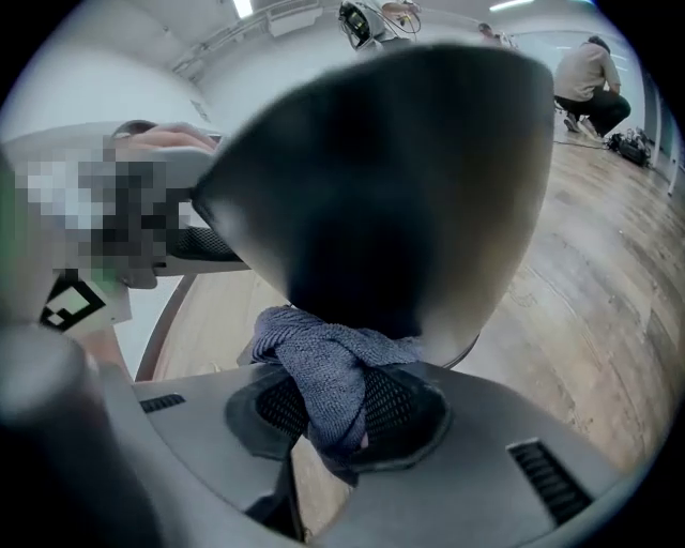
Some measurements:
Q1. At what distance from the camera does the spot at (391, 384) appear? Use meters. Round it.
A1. 0.07m

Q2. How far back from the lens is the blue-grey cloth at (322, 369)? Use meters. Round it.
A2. 0.07m

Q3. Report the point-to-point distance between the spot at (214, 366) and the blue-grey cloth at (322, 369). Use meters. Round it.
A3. 0.43m

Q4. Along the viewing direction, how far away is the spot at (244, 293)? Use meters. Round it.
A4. 0.49m

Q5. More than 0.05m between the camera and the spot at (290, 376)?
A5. yes

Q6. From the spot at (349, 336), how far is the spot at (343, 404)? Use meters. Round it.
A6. 0.04m

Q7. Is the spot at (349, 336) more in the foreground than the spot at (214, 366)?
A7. yes

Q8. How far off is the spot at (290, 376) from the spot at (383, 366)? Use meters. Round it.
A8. 0.05m

